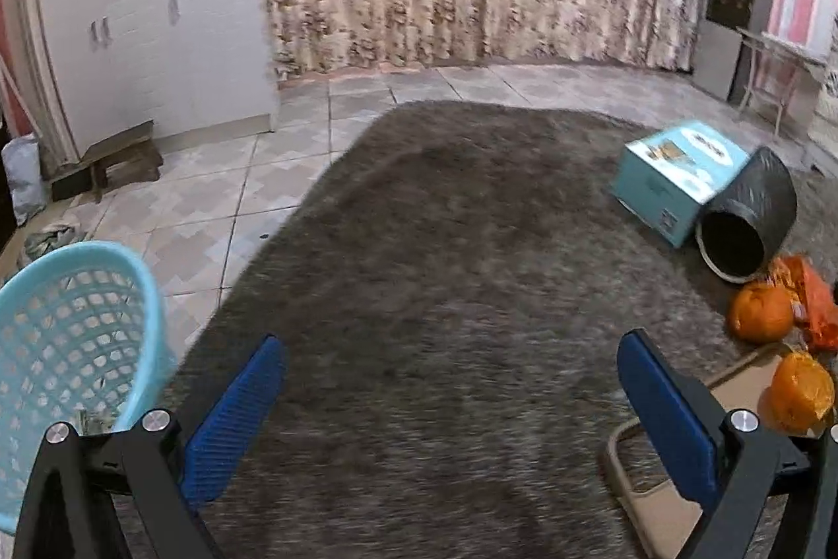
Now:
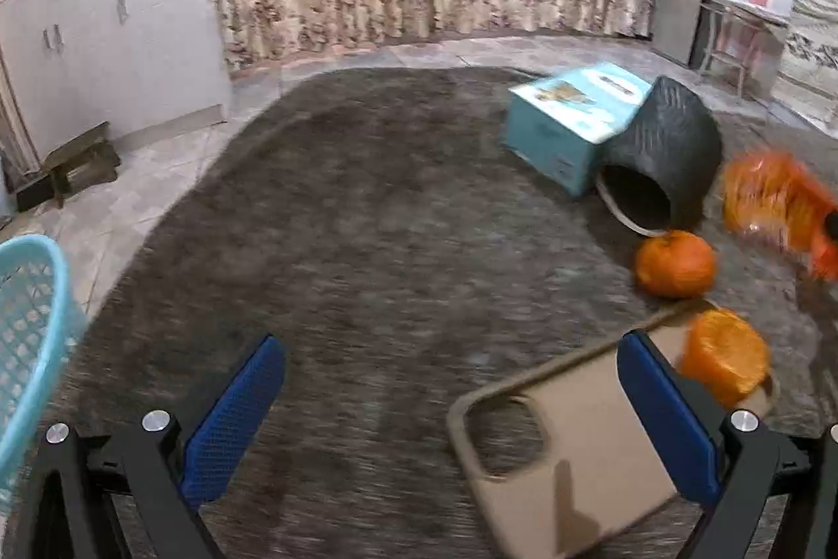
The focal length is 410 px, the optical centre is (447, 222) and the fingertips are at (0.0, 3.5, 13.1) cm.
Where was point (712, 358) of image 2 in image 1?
[790, 392]
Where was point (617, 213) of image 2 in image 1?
[709, 263]
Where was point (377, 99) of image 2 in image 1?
[486, 138]
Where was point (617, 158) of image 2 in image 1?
[720, 217]
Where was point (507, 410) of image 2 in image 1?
[645, 437]
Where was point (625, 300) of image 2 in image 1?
[722, 342]
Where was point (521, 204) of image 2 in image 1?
[632, 252]
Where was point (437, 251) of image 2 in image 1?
[569, 295]
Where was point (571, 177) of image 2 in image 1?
[674, 230]
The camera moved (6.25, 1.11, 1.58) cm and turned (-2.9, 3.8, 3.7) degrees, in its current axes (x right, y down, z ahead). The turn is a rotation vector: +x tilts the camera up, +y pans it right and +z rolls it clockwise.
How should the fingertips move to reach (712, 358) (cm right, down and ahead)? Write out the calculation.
Same point in image 1: (790, 392)
Lens distortion: too large to triangulate
Depth by eye ≈ 13.3 cm
Right of the camera ≈ 10.7 cm
Down from the camera ≈ 5.5 cm
From the fingertips = (right, down, depth) - fingertips = (10.7, 5.5, 13.3) - (0.0, 3.5, 13.1) = (10.7, 2.0, 0.2) cm
Between the fingers? no
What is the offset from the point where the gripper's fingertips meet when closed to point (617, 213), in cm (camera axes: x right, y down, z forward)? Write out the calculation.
Same point in image 1: (709, 263)
Lens distortion: too large to triangulate
Depth by eye ≈ 23.1 cm
Right of the camera ≈ 10.2 cm
Down from the camera ≈ -0.6 cm
From the fingertips = (right, down, depth) - fingertips = (10.2, -0.6, 23.1) - (0.0, 3.5, 13.1) = (10.2, -4.1, 10.0) cm
Between the fingers? no
